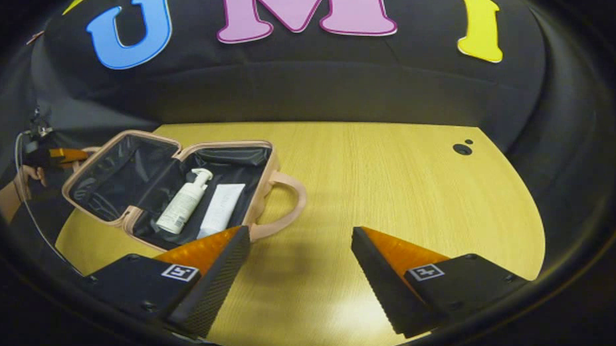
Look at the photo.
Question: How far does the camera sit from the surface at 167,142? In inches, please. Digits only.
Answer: 17.6

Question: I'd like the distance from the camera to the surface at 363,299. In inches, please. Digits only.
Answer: 9.5

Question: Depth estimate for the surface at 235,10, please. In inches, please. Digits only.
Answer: 10.9

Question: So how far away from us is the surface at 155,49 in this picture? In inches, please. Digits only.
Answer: 12.8

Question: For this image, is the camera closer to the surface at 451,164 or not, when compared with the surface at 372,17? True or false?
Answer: False.

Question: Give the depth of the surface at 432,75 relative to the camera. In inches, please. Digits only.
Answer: 15.2

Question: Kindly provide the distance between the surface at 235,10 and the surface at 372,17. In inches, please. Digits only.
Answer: 10.7

